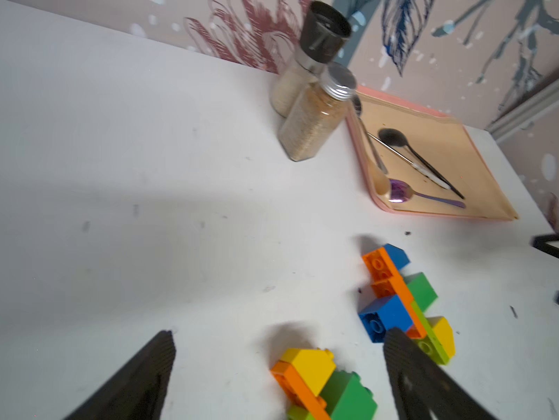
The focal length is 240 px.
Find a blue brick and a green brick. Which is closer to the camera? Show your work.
Blue brick: at (383, 315), depth ≈ 24.7 cm
Green brick: at (421, 289), depth ≈ 28.5 cm
Comparison: 24.7 < 28.5
Answer: blue brick
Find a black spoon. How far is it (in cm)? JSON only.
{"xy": [393, 137], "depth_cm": 43.6}
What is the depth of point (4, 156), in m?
0.207
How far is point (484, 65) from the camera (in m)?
0.549
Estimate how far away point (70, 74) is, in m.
0.266
